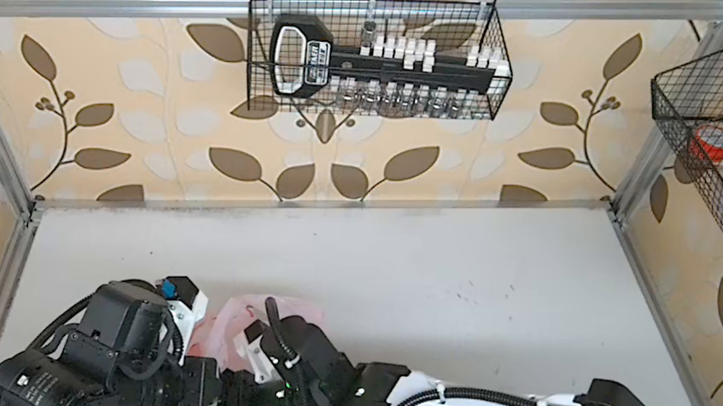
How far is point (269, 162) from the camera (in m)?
1.182
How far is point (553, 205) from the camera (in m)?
1.249
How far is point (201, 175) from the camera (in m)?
1.207
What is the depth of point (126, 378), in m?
0.549
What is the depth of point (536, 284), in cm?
110.1
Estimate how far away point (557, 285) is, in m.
1.103
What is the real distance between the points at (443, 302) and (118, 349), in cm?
71.2
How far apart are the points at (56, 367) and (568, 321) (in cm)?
87.0
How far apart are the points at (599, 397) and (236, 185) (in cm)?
85.0
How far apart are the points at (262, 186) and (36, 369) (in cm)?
80.7
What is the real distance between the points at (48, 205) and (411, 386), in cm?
90.4
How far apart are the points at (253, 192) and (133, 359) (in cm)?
74.3
